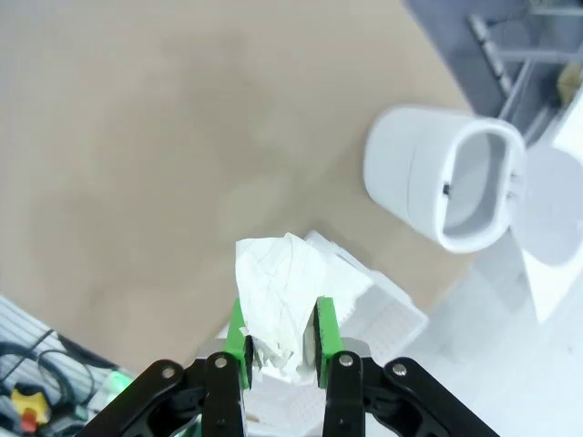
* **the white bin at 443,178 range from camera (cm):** 25.8
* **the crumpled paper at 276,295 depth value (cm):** 12.7
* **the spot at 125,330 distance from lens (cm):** 37.7
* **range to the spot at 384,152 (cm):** 33.3
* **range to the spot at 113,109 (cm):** 27.8
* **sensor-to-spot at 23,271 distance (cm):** 30.4
